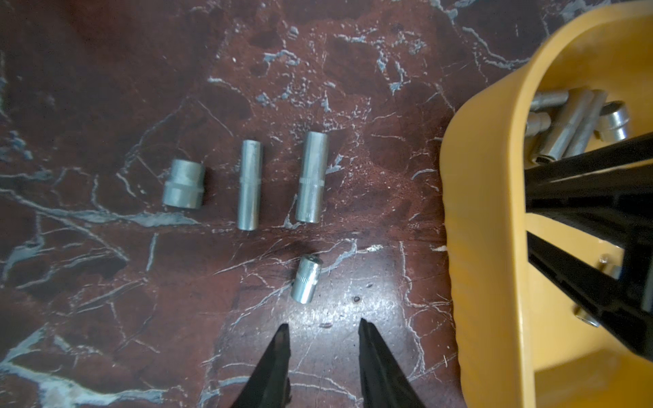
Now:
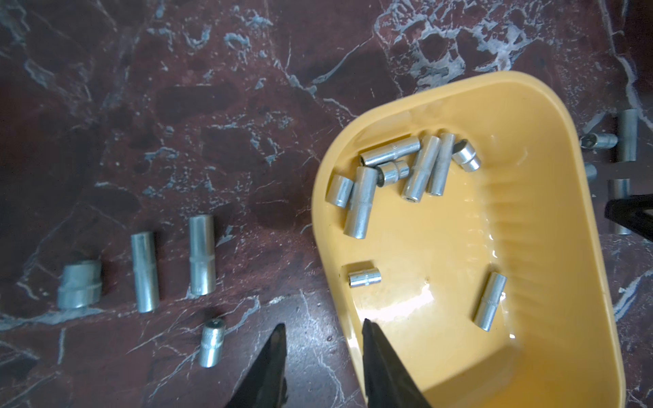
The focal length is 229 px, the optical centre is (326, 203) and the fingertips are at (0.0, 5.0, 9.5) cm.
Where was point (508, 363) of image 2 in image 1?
[598, 369]
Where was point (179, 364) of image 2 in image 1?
[265, 297]
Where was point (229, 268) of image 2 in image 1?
[331, 202]
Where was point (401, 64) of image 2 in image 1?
[554, 2]
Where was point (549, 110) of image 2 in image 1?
out of view
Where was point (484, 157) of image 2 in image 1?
[633, 127]
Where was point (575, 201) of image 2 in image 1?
out of view
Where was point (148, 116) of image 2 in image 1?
[273, 10]
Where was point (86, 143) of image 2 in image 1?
[205, 30]
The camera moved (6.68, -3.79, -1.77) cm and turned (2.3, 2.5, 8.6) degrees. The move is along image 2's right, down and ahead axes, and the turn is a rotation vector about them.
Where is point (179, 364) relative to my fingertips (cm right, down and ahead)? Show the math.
Same point in image 1: (265, 297)
Lens distortion: small
With the camera's turn undone = (265, 297) rotated by (-2.3, -2.5, -8.6) degrees = (269, 318)
Shift in x = 269 - 179 = 90 px
Pixels from centre = 269 - 326 = -57 px
Depth = (focal length · move right - pixels from centre · move ahead) / shift = (229 · 6.68 - (-57) · (-1.77)) / 90 = (1529.72 - 100.89) / 90 = 1428.83 / 90 = 15.9 cm
Right of the camera ≈ -10.2 cm
Down from the camera ≈ 10.5 cm
Offset = (right, down, depth) - fingertips = (-10.2, 10.5, 15.9) - (0.0, 5.0, 9.5) = (-10.2, 5.5, 6.4) cm
Is that point where the fingertips would close? no
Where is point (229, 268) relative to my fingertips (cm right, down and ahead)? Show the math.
Same point in image 1: (331, 202)
Lens distortion: small
With the camera's turn undone = (331, 202) rotated by (-2.3, -2.5, -8.6) degrees = (322, 211)
Shift in x = 322 - 229 = 93 px
Pixels from centre = 322 - 326 = -4 px
Depth = (focal length · move right - pixels from centre · move ahead) / shift = (229 · 6.68 - (-4) · (-1.77)) / 93 = (1529.72 - 7.08) / 93 = 1522.64 / 93 = 16.4 cm
Right of the camera ≈ -6.9 cm
Down from the camera ≈ 4.3 cm
Offset = (right, down, depth) - fingertips = (-6.9, 4.3, 16.4) - (0.0, 5.0, 9.5) = (-6.9, -0.7, 6.9) cm
Is that point where the fingertips would close? no
